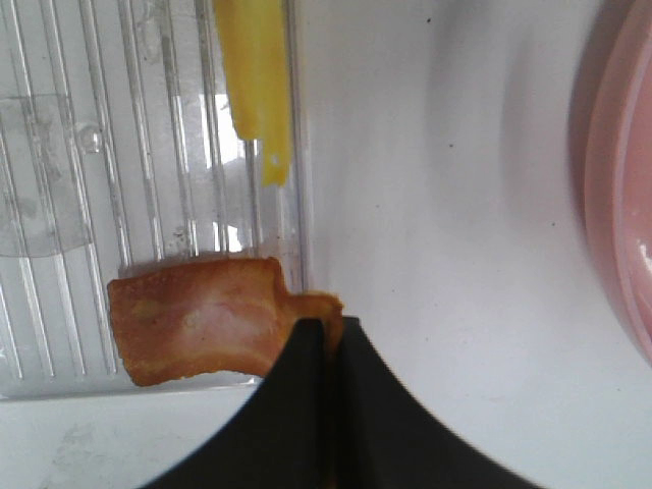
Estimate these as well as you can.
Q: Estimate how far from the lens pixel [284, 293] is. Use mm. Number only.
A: 174
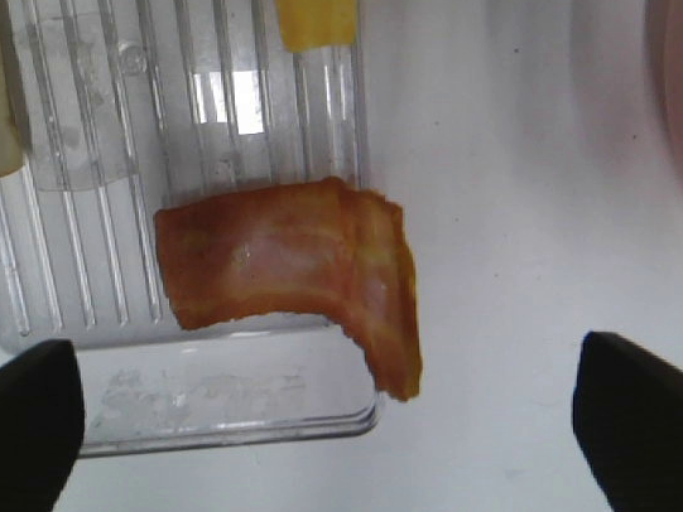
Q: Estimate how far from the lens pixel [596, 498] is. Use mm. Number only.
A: 241
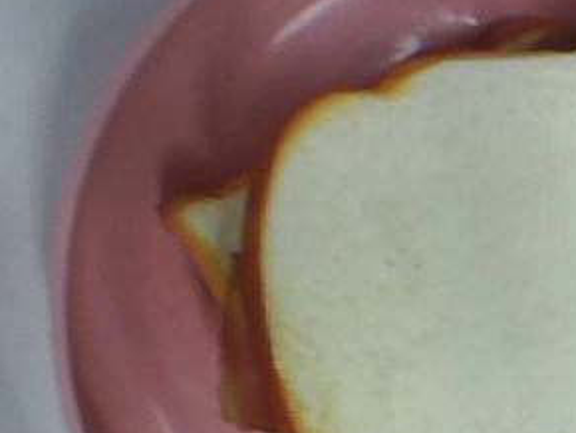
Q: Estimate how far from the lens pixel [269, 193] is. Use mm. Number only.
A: 206
